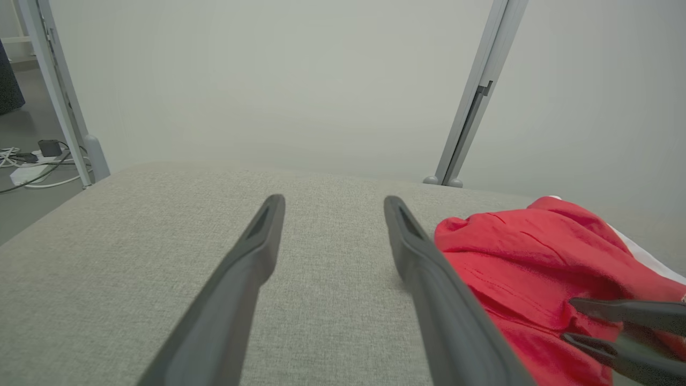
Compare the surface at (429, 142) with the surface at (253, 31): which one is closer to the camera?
surface at (253, 31)
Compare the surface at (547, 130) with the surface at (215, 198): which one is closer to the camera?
surface at (215, 198)
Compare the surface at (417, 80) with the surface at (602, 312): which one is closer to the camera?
surface at (602, 312)
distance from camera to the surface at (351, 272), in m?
0.242
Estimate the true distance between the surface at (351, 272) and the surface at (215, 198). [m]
0.198
